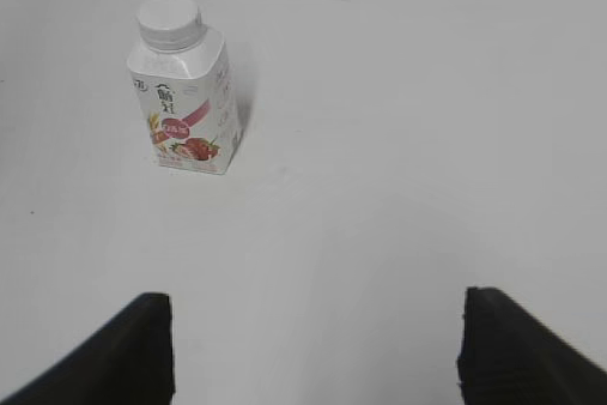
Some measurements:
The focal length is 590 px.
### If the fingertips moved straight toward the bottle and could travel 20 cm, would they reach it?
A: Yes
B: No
B

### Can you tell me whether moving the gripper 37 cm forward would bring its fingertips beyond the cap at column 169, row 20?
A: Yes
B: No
A

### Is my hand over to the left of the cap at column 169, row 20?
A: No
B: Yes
A

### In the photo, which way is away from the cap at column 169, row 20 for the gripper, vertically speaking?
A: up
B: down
B

